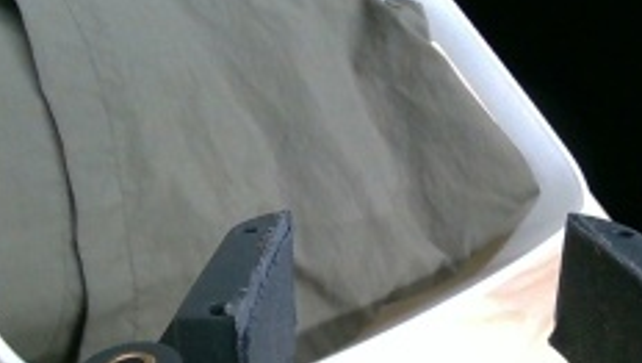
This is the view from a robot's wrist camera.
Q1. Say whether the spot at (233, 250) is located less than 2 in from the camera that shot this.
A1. No.

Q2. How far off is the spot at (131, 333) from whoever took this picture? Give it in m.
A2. It's 0.174 m away.

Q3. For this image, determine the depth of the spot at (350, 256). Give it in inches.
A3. Maybe 9.7 in.

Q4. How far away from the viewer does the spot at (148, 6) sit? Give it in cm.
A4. That's 23.2 cm.

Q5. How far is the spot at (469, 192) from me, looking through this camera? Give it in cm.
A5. 29.4 cm from the camera.

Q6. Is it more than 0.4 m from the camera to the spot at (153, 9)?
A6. No.

